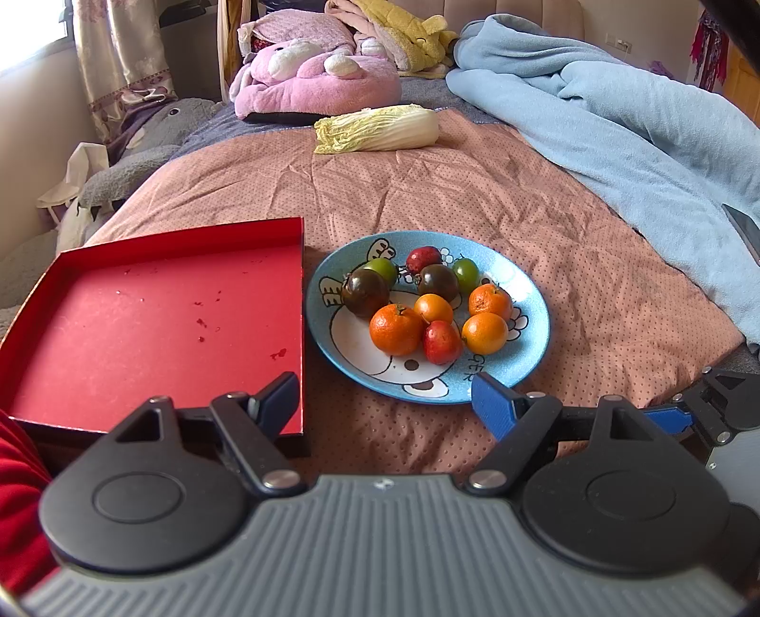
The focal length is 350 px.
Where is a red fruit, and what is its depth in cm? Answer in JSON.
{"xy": [441, 341], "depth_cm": 25.1}
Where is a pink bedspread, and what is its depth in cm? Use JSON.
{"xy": [634, 331], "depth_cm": 28.9}
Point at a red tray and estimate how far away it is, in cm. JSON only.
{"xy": [194, 315], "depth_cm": 28.6}
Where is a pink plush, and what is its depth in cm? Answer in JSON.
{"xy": [289, 76], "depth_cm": 62.7}
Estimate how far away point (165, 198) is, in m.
0.44
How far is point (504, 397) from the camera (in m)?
0.11
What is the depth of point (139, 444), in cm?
6.1
